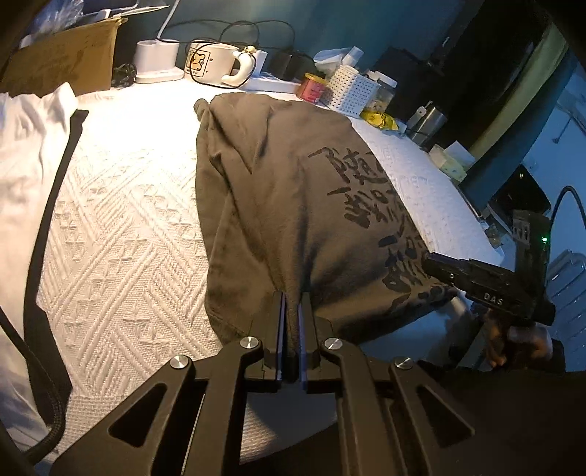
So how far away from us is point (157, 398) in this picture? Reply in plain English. Its depth is about 4.8 cm.
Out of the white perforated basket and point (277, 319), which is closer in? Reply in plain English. Point (277, 319).
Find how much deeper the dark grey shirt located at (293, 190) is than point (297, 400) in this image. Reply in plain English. Something like 6.0 cm.
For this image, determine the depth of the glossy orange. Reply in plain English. I don't see any glossy orange in this image.
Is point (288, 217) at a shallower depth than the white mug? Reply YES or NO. YES
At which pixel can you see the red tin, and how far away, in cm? (311, 85), 39.8 cm
